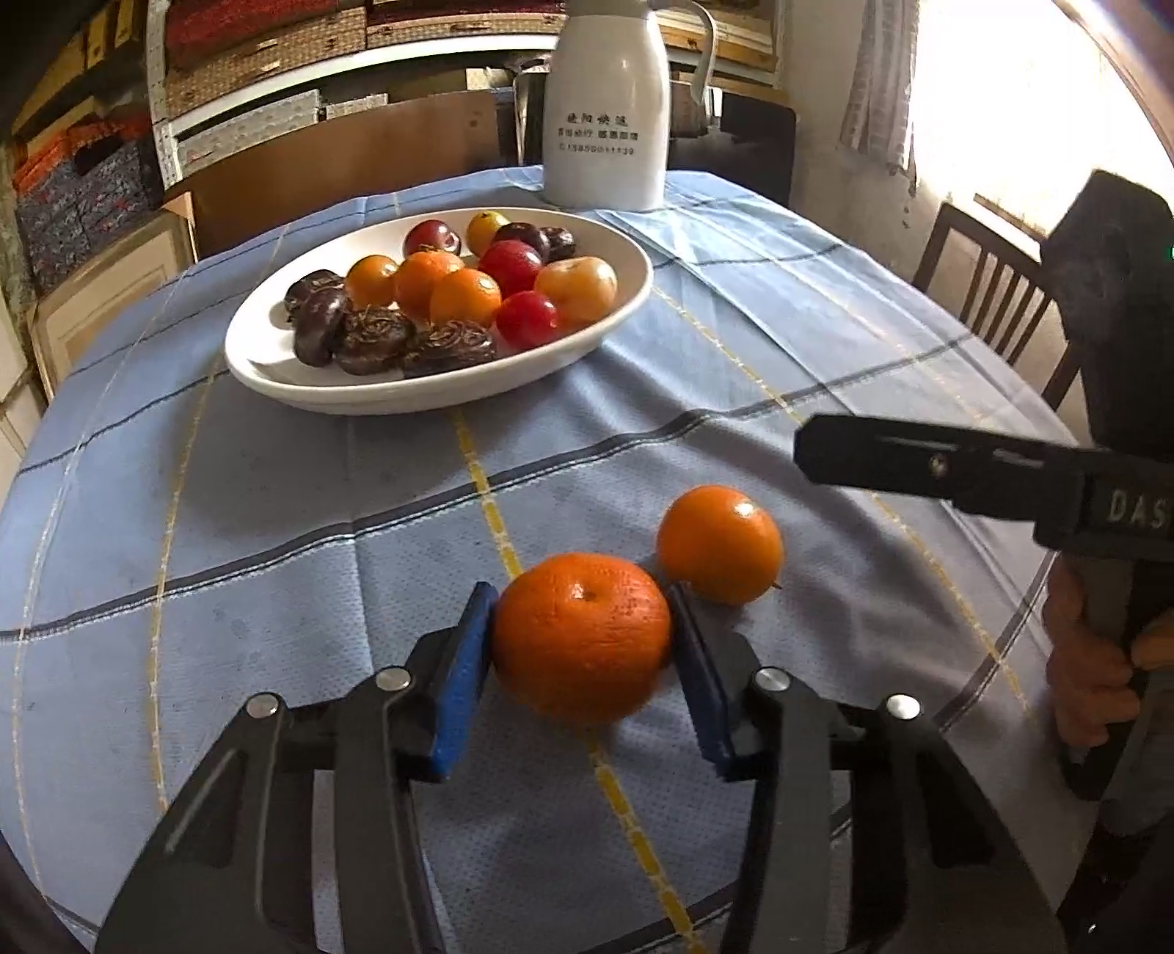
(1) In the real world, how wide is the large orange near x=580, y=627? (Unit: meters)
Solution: I'd estimate 0.041 meters.
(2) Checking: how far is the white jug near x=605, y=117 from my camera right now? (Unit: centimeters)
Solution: Its depth is about 33.6 centimeters.
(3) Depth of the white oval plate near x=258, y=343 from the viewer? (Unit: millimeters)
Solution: Somewhere near 208 millimeters.
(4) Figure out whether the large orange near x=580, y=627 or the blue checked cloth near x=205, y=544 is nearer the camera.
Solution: Going with the large orange.
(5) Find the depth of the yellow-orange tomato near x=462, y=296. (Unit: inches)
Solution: Somewhere near 7.8 inches.
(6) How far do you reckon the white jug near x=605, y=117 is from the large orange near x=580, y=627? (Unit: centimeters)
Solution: They're about 46.0 centimeters apart.
